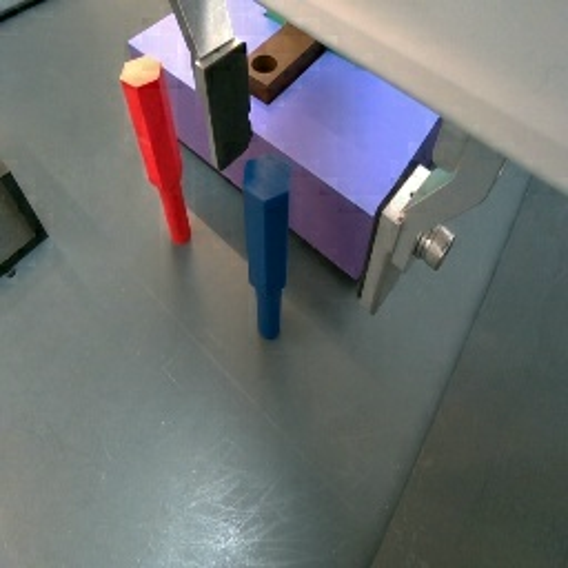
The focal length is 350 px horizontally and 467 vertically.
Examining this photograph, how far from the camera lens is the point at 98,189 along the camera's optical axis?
28.3 centimetres

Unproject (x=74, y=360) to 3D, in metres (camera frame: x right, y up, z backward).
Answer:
(-0.129, -0.037, -0.218)

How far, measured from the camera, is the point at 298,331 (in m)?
0.23

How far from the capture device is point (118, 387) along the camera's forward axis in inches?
8.30

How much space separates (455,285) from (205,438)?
0.19 metres

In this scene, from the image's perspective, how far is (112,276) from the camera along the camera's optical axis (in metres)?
0.25

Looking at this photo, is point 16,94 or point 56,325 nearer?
point 56,325

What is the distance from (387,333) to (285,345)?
68mm

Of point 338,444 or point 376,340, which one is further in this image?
point 376,340

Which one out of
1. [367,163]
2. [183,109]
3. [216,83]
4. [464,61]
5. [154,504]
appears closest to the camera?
[464,61]

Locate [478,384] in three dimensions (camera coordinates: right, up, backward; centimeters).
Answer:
(11.2, -4.2, -19.2)

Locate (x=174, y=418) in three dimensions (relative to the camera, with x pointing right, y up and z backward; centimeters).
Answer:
(-6.1, -5.9, -20.3)

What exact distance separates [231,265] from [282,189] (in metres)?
0.12

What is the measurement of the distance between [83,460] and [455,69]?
218mm

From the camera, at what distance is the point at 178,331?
0.747 ft

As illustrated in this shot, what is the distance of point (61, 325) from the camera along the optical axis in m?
0.23

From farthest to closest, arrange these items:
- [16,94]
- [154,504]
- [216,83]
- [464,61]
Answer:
[16,94], [154,504], [216,83], [464,61]

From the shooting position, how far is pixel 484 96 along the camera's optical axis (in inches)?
2.38

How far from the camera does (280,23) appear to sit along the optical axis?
29.4 centimetres

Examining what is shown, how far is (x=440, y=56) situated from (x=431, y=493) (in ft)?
0.52

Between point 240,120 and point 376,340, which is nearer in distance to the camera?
point 240,120

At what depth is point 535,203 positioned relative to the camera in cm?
26.2

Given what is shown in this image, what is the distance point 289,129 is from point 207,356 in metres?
0.12
